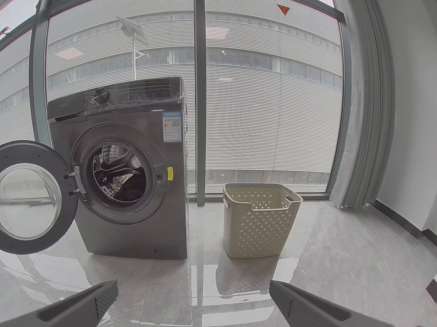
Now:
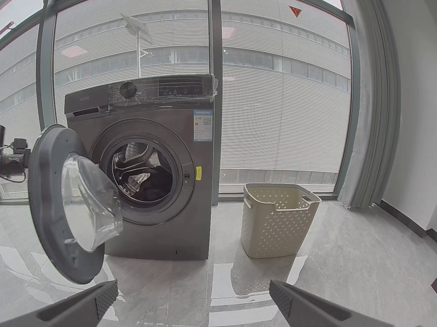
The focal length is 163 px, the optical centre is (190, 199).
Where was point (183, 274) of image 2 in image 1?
[162, 273]
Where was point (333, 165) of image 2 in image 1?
[326, 165]
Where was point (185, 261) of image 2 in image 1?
[165, 260]
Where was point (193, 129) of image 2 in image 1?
[163, 131]
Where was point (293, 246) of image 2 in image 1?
[275, 247]
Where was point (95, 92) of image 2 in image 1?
[73, 99]
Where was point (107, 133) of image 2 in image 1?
[85, 137]
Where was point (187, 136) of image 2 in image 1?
[157, 138]
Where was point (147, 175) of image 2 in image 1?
[129, 176]
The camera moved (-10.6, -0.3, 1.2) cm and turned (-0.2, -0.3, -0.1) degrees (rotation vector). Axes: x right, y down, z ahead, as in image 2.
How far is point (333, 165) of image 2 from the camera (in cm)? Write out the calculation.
Same point in image 1: (326, 165)
Lens distortion: too large to triangulate
Depth by eye ≈ 137.1 cm
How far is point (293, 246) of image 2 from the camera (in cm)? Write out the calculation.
Same point in image 1: (275, 247)
Lens distortion: too large to triangulate
Depth by eye ≈ 78.7 cm
